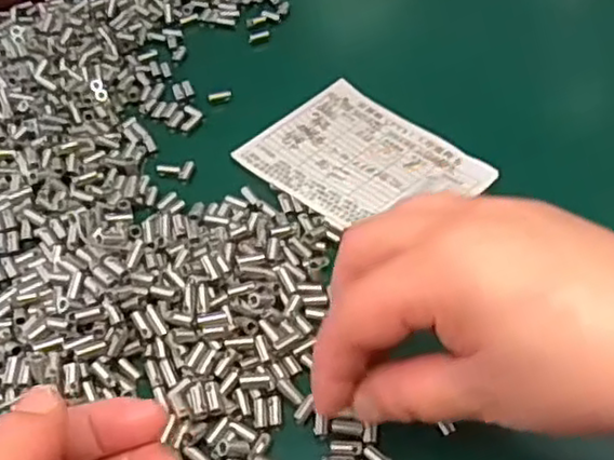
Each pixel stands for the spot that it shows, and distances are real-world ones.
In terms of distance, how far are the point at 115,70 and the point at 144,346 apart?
0.609 ft

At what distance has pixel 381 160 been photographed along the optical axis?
381 mm

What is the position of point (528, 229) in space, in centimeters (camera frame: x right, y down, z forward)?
(6.4, 0.0, 20.8)

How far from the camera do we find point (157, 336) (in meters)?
0.304

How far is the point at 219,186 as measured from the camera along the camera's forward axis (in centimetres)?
36.6

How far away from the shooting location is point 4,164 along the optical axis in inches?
14.48

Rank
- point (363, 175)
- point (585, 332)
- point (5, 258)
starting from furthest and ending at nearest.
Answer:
point (363, 175) → point (5, 258) → point (585, 332)

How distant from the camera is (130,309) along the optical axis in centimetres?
30.5

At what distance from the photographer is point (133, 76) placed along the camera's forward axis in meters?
0.419

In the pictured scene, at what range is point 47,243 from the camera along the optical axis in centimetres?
33.9

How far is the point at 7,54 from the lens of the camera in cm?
40.0

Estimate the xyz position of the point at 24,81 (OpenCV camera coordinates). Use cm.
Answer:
(-15.1, -7.9, 38.9)

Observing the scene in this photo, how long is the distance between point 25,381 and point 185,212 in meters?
0.108

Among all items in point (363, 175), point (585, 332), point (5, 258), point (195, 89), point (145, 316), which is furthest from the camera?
point (195, 89)

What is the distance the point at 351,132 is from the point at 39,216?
0.166 metres

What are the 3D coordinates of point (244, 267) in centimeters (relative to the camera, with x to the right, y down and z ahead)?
(-2.8, 1.7, 32.2)

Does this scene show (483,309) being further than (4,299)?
No

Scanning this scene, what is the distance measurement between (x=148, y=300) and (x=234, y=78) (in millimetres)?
169

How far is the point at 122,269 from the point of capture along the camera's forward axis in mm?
313

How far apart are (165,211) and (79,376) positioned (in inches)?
3.80

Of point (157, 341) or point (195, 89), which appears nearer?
point (157, 341)

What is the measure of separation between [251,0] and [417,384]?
1.042ft

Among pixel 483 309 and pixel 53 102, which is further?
pixel 53 102
